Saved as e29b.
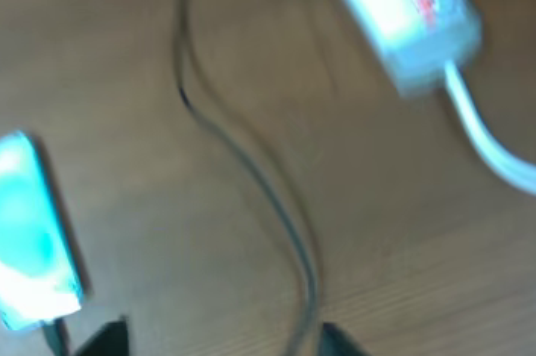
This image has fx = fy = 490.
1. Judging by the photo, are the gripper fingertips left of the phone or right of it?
right
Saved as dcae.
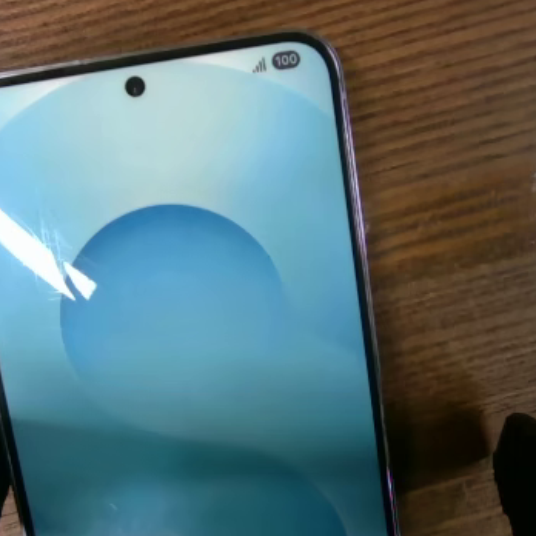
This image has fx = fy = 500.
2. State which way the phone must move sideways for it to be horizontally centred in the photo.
right
